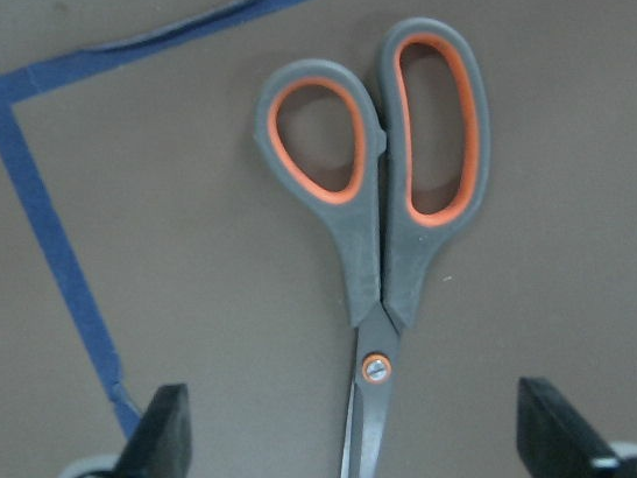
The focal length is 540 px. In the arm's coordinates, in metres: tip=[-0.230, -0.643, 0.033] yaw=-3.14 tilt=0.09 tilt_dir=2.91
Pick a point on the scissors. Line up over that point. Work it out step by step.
Scissors: at (383, 290)
Spot straight below the gripper: (333, 343)
Error right in the picture ≈ 0.018 m
Error up in the picture ≈ 0.021 m
Picture right, in the arm's axes = (cos(yaw), sin(yaw)) = (cos(-3.14), sin(-3.14)) = (-1.000, -0.002)
Picture up, in the arm's axes = (-sin(yaw), cos(yaw)) = (0.002, -1.000)
Move = error right · picture right + error up · picture up = 0.018 · (-1.000, -0.002) + 0.021 · (0.002, -1.000) = (-0.018, -0.021) m
Goal = tip + move = (-0.230, -0.643) + (-0.018, -0.021) = (-0.248, -0.664) m
Distance to move = √((-0.018)² + (-0.021)²) = 0.028 m
Already lined up (within 0.02 m)? 0.028 ≥ 0.02, so no
